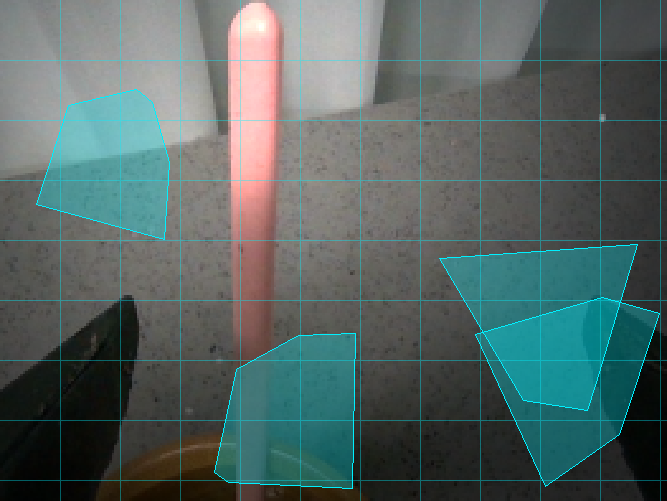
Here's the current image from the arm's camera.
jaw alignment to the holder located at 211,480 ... left: 3.0 centimetres and down: 5.2 centimetres
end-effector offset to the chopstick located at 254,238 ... left: 1.6 centimetres, up: 1.7 centimetres and back: 0.1 centimetres
